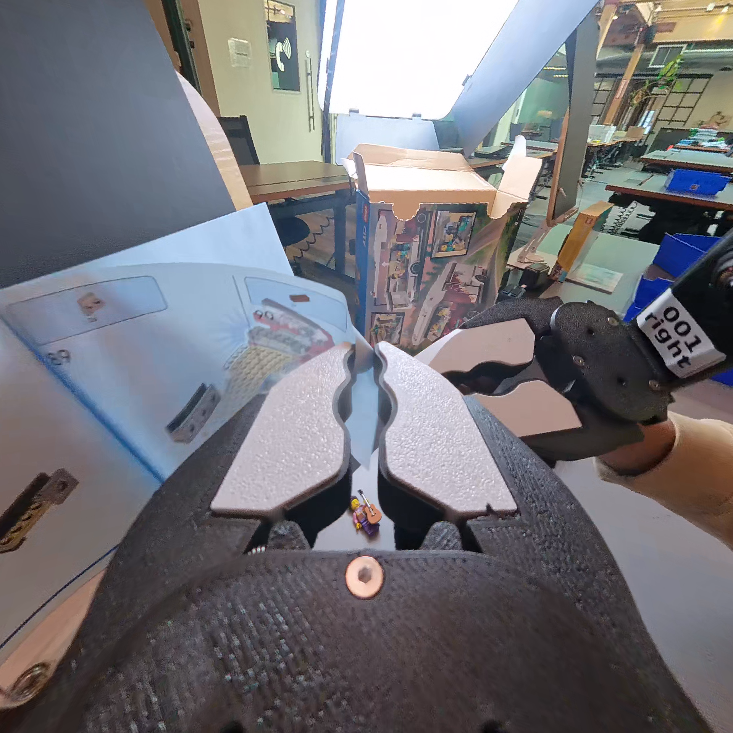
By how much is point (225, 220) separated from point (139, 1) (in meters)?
0.10

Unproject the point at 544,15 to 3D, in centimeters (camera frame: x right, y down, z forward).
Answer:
(18.7, -36.9, 32.3)

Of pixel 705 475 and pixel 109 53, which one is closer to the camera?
pixel 109 53

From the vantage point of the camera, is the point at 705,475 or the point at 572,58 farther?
the point at 572,58

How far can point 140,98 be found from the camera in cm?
15.4

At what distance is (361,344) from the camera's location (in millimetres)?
138

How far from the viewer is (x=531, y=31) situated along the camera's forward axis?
1.113 feet

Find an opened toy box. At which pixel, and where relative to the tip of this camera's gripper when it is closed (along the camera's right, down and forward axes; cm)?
(428, 269), offset (8.9, -12.9, 29.4)

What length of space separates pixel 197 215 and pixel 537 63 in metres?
0.42

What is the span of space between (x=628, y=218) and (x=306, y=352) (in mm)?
3484

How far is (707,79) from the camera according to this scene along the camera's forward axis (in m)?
4.85

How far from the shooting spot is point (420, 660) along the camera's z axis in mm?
41

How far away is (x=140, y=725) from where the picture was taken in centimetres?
3.6

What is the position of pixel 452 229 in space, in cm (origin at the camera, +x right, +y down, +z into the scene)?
(11.4, -18.2, 40.8)

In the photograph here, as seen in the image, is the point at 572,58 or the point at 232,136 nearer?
the point at 572,58

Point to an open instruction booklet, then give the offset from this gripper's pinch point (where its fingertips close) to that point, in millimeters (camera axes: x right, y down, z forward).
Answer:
[159, 337], offset (-104, -6, 10)

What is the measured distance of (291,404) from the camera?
92 mm

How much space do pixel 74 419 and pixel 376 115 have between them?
0.54m

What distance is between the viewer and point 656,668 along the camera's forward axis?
1.73 inches

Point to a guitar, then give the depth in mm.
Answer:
(373, 517), 323 mm
